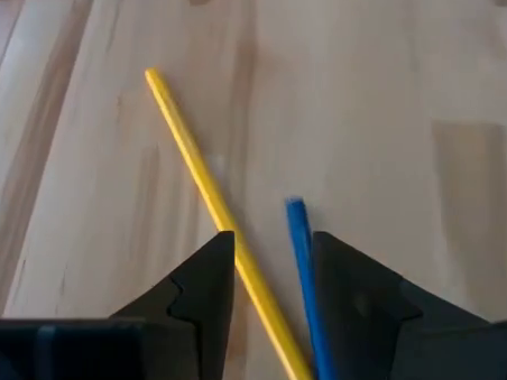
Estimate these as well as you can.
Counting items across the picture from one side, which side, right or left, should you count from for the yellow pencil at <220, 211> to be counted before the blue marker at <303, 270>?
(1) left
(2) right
(1) left
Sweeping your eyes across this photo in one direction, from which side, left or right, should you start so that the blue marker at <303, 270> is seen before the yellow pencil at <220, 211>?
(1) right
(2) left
(1) right
